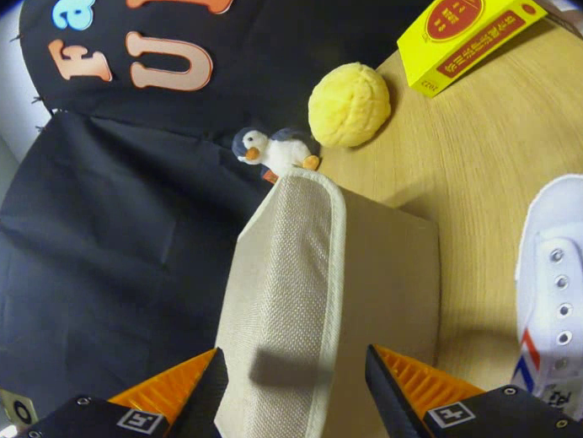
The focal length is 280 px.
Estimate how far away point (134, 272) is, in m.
0.88
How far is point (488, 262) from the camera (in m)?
0.19
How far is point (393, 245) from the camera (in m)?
0.21
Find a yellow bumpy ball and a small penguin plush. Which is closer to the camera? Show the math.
Yellow bumpy ball: pixel (349, 99), depth ≈ 35.8 cm
Small penguin plush: pixel (281, 151), depth ≈ 61.9 cm
Comparison: 35.8 < 61.9
Closer: yellow bumpy ball
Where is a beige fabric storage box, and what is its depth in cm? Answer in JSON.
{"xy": [334, 284], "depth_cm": 16.3}
